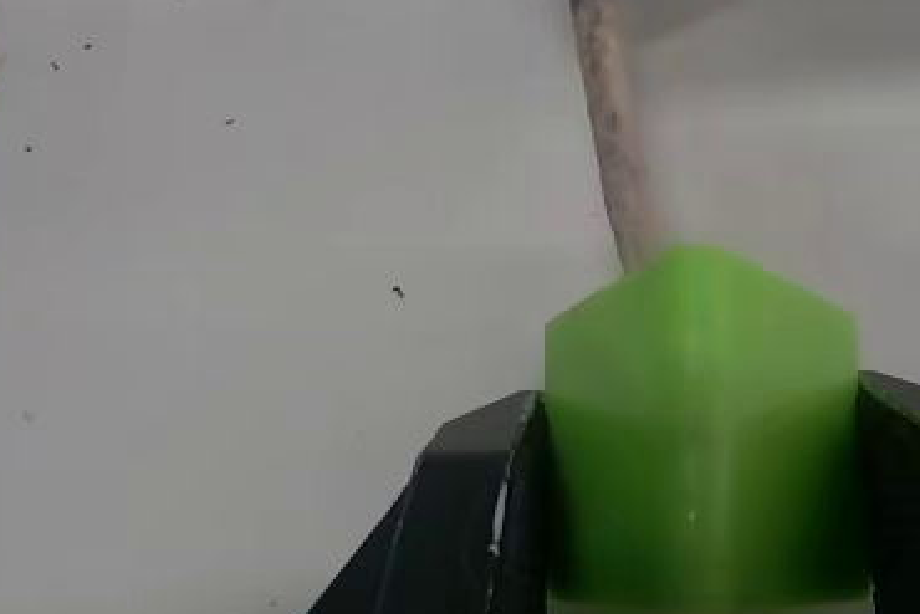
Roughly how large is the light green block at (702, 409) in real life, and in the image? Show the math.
Actual size ≈ 3.0 cm
Edge pixels: (696, 246), (711, 611)
Size in pixels = √((711 − 696)² + (611 − 246)²) = 365 px
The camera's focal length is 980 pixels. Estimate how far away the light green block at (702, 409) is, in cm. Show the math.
Distance from the camera = focal length × actual size ÷ size in pixels = 980 × 3.0 ÷ 365 = 8.1 cm
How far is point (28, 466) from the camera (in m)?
0.104
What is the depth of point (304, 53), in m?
0.121
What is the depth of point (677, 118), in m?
0.108
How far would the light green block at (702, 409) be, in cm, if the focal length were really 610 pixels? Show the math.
Distance from the camera = focal length × actual size ÷ size in pixels = 610 × 3.0 ÷ 365 = 5.0 cm
